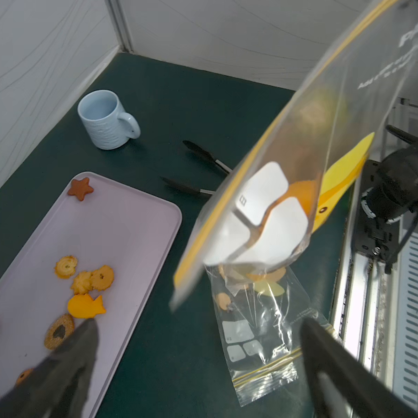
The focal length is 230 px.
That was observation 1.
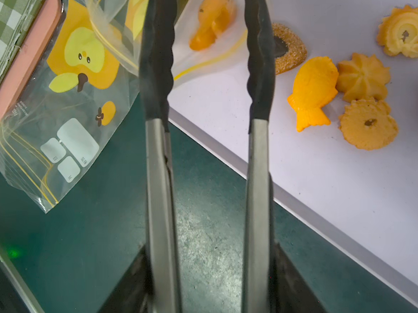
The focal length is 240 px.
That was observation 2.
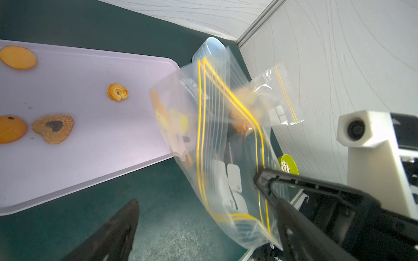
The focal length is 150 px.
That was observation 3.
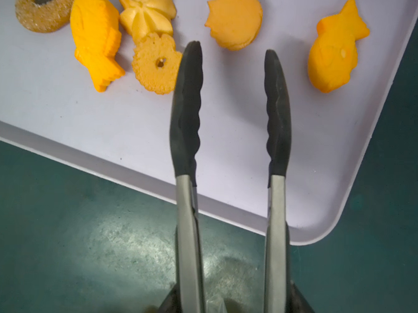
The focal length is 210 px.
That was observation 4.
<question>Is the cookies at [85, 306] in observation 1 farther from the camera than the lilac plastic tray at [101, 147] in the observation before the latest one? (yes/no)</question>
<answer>Yes.</answer>
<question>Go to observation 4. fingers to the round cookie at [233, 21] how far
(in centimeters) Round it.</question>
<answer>17</answer>
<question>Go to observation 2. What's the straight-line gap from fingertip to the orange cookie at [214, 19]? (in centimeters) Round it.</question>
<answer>22</answer>
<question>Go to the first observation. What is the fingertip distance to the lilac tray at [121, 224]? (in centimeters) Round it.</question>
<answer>40</answer>
